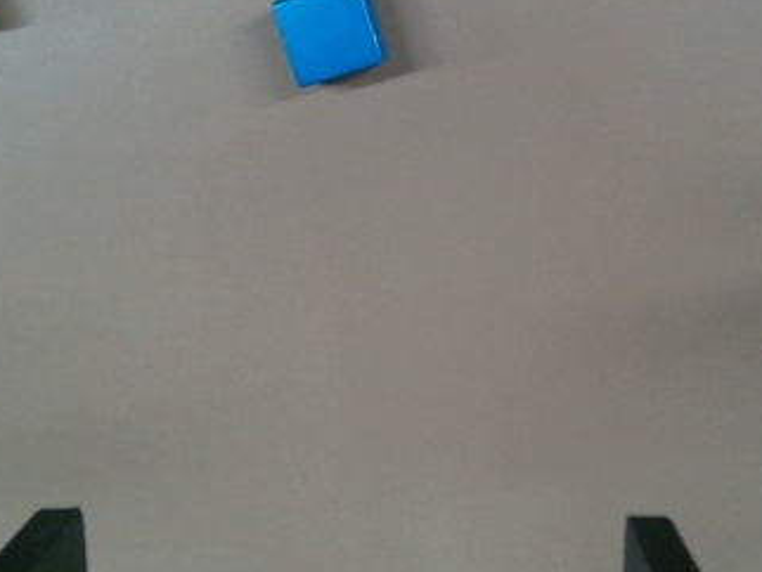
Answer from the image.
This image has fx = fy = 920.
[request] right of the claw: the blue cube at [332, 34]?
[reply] no
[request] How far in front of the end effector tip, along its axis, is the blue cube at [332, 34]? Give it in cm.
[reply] 35.0 centimeters
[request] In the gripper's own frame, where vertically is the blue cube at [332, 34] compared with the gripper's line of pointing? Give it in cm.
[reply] 11.1 centimeters up
